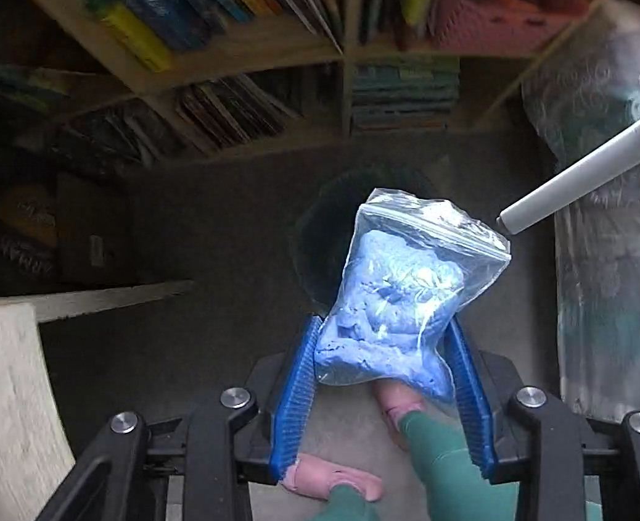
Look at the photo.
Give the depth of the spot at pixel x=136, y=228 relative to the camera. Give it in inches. 33.0 in from the camera.
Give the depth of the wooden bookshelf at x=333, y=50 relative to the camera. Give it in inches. 16.3 in from the camera.
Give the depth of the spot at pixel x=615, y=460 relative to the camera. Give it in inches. 2.2 in from the camera.
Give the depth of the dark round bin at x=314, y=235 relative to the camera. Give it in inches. 22.5 in from the camera.
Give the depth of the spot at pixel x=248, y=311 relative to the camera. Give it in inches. 32.1 in from the camera.
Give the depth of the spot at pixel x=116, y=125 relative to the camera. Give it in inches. 21.9 in from the camera.
